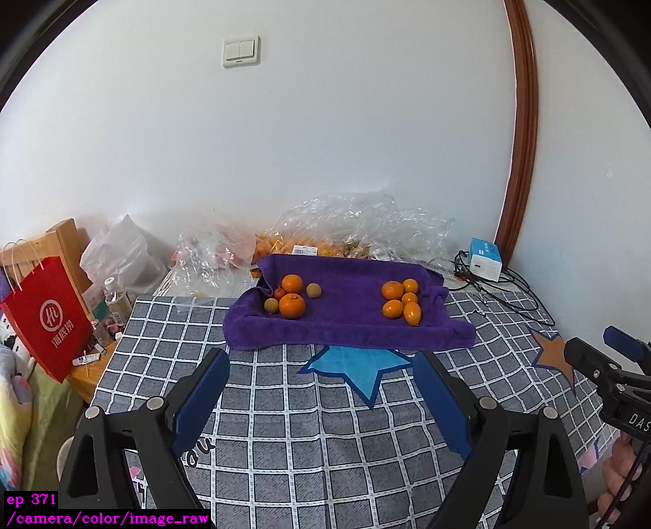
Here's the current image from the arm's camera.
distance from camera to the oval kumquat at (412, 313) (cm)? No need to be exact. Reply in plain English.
About 39cm from the camera.
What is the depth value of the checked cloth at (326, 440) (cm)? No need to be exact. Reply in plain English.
The checked cloth at (326, 440) sits about 23cm away.
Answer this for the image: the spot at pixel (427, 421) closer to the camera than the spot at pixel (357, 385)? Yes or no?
yes
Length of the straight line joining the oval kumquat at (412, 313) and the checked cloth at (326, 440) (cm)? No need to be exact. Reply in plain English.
Roughly 25cm in a straight line.
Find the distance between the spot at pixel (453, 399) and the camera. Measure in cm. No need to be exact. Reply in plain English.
That's 7cm.
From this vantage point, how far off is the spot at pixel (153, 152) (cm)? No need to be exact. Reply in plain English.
Maybe 49cm.
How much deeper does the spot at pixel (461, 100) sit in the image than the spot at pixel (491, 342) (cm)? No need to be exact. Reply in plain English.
10cm behind.
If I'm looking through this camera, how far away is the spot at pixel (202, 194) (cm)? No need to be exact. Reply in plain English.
Around 57cm.
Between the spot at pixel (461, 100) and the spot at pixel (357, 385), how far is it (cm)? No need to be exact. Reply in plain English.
Straight line: 72cm.
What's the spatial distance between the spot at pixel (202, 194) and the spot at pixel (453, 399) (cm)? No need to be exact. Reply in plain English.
Straight line: 67cm.
